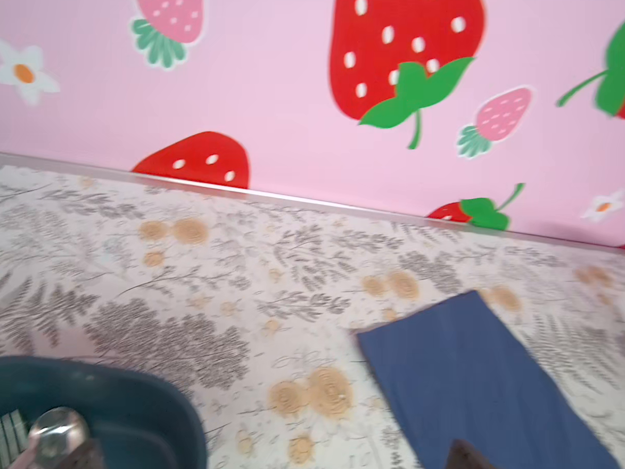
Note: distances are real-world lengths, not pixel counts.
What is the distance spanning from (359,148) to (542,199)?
0.325m

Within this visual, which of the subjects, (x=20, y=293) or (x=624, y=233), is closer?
(x=20, y=293)

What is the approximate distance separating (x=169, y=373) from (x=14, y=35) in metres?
0.351

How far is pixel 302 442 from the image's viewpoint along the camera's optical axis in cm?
27.2

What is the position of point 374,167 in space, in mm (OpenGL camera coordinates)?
(83, 85, -503)

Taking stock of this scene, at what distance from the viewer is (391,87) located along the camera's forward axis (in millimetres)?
433

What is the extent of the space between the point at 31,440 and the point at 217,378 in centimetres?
13.2

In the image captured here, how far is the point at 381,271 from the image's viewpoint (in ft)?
1.435

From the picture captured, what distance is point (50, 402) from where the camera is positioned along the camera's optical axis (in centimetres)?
21.2

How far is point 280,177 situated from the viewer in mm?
490

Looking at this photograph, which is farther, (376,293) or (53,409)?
(376,293)

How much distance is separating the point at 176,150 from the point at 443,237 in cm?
38.8

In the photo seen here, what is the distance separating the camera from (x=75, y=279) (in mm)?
304

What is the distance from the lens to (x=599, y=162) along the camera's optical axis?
55.5cm

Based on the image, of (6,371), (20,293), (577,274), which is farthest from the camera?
(577,274)

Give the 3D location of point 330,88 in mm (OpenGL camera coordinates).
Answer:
(18, 158, -422)

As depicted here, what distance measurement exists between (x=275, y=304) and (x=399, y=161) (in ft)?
0.888

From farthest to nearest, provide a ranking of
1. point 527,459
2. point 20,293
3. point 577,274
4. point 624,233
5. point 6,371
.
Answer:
point 624,233, point 577,274, point 527,459, point 20,293, point 6,371

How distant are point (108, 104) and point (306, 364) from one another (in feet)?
1.155

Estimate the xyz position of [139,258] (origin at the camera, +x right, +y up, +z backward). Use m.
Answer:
(-0.181, -0.024, -0.341)

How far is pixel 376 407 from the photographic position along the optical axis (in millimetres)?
315

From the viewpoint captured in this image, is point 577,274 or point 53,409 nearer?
point 53,409

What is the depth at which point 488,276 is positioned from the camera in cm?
49.2
